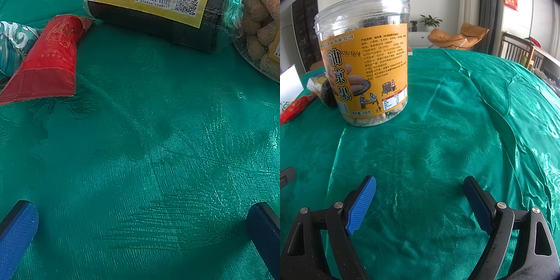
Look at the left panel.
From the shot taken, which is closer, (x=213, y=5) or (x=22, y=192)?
(x=22, y=192)

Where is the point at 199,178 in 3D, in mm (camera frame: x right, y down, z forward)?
(34, 22, 140)

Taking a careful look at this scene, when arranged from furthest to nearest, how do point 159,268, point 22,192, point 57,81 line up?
point 57,81, point 22,192, point 159,268

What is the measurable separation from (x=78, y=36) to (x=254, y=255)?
0.220m

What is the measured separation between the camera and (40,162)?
145 millimetres

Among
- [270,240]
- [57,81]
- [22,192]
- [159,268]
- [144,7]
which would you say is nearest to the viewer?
[270,240]

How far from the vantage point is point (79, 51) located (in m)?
0.208

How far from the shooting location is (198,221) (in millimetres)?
126

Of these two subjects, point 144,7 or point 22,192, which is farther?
point 144,7

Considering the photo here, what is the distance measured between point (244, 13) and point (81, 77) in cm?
15.3

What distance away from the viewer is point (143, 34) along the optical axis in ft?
0.730

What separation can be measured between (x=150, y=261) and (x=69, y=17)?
21.1 cm

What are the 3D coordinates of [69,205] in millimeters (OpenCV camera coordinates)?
(-39, 37, 130)

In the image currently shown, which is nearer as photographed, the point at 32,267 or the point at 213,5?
the point at 32,267

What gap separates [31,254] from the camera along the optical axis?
0.369ft

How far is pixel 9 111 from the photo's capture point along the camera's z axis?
0.168m

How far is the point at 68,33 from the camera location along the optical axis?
0.193 m

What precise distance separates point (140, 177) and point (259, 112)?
0.103 metres

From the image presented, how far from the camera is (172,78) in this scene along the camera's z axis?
18.7 cm

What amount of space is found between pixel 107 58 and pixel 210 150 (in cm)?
11.5

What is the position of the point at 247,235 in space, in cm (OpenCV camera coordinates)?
(5.9, 5.3, 12.0)

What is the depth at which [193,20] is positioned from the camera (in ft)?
0.576

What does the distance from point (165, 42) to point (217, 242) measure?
175 millimetres
